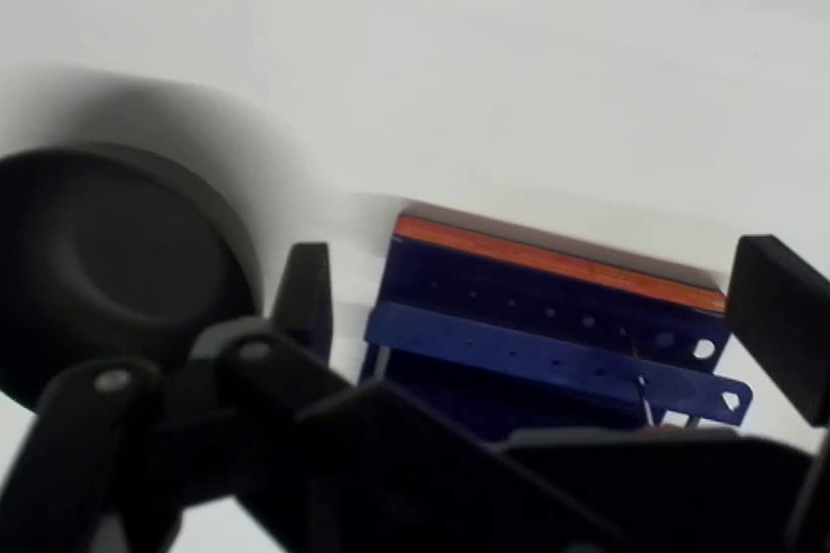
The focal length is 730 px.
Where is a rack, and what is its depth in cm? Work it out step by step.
Position in the image: (488, 350)
Edges: (374, 309), (750, 402)
Span in pixels = √((750 - 374)² + (402 - 309)²) = 387 px
Physical span ≈ 20.3 cm
Distance = focal length · physical span / span in pixels = 730 · 20.3 / 387 = 38.3 cm
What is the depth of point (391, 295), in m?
0.412
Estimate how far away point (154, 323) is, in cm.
44.0
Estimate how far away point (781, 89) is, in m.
0.383
